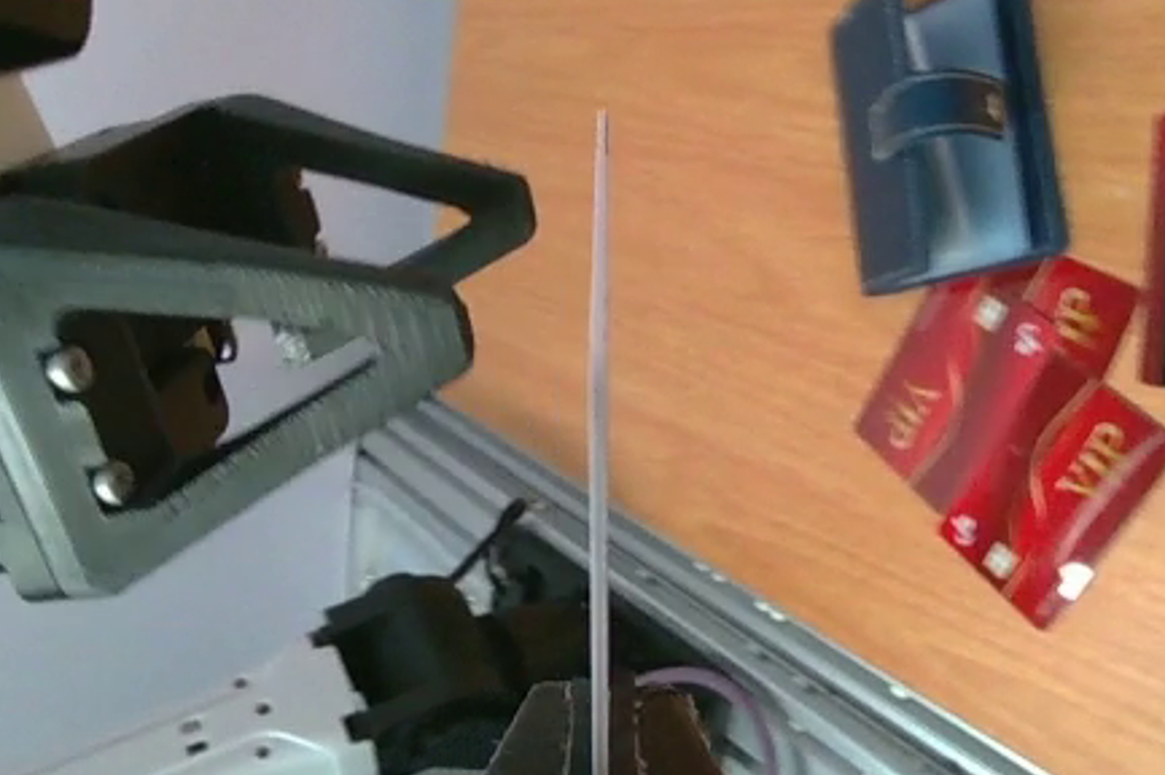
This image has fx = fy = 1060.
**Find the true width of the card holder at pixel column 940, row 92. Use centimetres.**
6.9

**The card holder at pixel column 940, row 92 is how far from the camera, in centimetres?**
33.1

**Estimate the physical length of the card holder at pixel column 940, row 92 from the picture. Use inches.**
3.9

